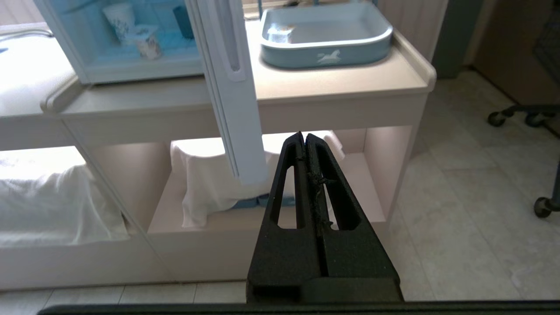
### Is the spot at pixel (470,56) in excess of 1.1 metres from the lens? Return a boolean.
true

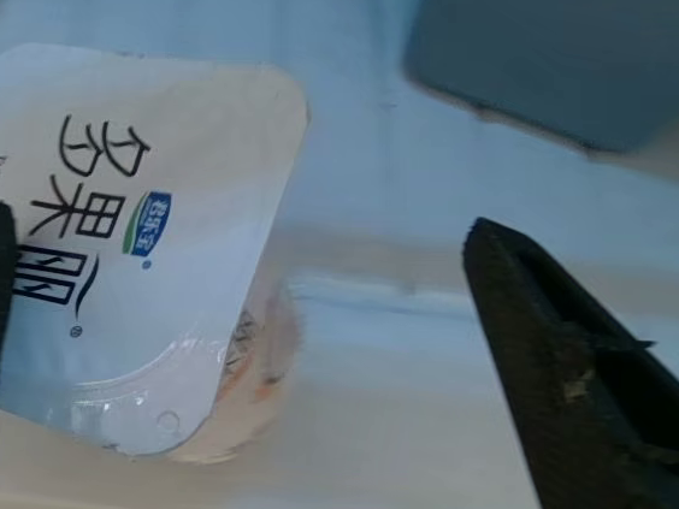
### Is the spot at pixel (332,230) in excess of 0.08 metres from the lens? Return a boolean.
true

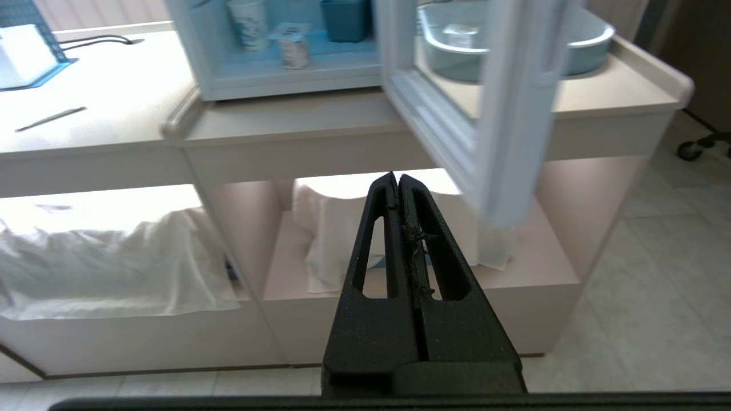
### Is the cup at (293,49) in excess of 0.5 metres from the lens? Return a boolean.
true

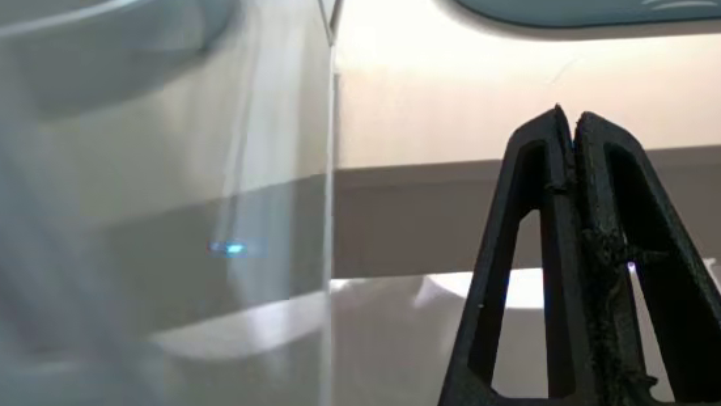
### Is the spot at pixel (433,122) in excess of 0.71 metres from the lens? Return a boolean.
false

